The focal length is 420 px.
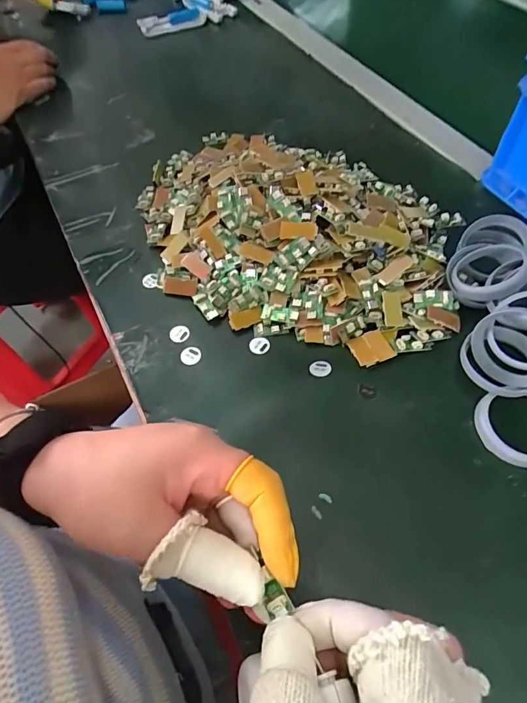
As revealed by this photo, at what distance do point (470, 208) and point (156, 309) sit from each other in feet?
1.121

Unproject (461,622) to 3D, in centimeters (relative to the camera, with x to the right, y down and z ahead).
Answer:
(11.8, 16.2, 25.3)

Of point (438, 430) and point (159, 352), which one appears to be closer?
point (438, 430)

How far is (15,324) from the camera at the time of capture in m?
0.816

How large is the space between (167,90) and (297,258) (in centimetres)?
54.2

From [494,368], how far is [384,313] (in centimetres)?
9.3

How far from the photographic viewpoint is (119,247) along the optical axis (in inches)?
16.19

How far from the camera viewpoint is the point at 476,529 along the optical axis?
0.277m

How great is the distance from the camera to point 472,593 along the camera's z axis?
26.1 cm

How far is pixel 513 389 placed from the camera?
12.31 inches

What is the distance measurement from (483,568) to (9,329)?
87.2 cm

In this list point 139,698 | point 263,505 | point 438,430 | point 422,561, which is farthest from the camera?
point 438,430

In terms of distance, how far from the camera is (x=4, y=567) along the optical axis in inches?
6.73

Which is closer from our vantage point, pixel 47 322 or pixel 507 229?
pixel 507 229

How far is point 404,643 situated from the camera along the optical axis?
15.7cm

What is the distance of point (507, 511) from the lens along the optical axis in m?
0.282

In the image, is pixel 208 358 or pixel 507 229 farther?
pixel 507 229

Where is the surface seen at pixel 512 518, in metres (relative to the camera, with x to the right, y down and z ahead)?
(0.165, 0.110, 0.280)

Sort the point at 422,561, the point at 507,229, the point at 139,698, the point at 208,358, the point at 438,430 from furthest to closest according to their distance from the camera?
the point at 507,229, the point at 208,358, the point at 438,430, the point at 422,561, the point at 139,698

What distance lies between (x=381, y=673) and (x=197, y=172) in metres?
0.447

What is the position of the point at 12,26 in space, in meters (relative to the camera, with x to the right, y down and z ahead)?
(-0.529, -0.685, 0.863)

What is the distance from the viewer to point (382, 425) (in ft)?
1.013

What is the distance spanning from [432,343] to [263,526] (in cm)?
21.8
